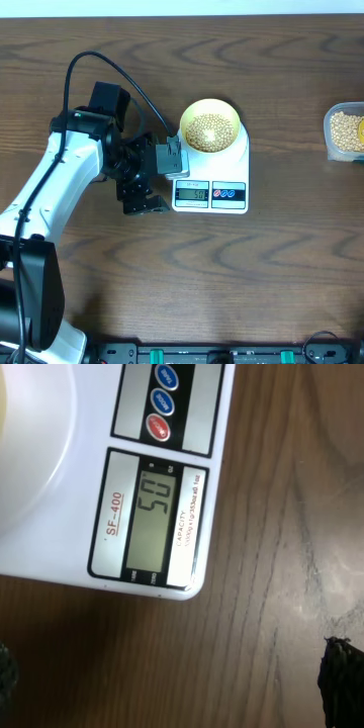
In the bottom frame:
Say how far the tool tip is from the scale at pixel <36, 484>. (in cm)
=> 10 centimetres
